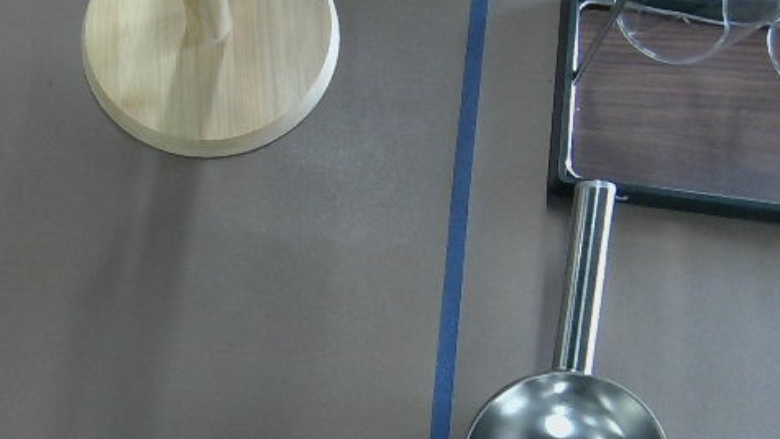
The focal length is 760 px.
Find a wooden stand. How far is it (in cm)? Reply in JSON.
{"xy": [212, 23], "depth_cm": 42.6}
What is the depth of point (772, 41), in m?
0.443
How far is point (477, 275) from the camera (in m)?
0.418
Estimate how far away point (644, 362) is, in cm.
40.7
